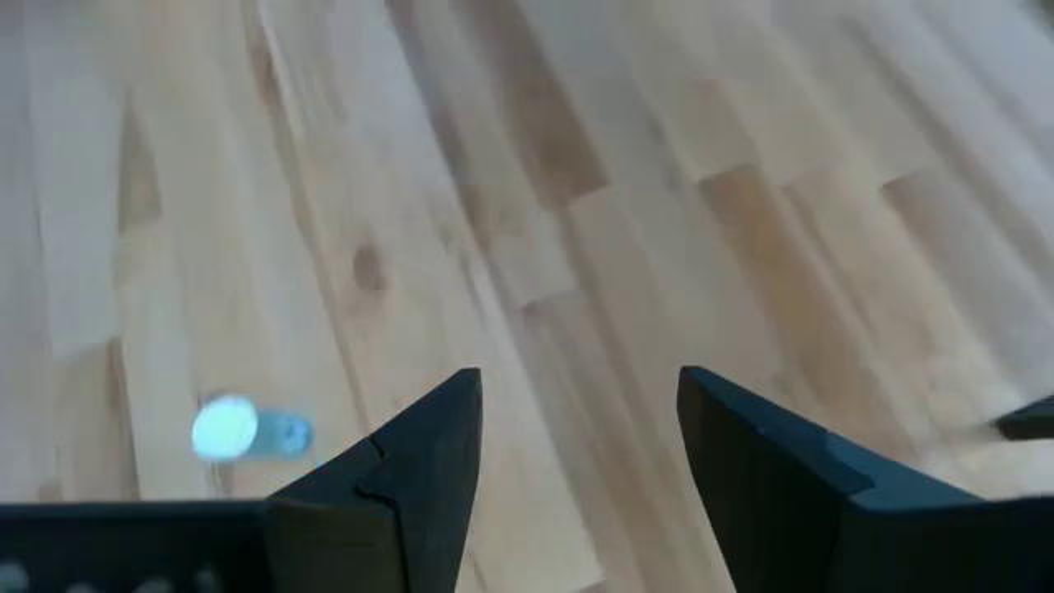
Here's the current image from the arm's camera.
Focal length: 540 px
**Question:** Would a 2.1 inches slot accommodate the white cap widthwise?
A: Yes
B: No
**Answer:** A

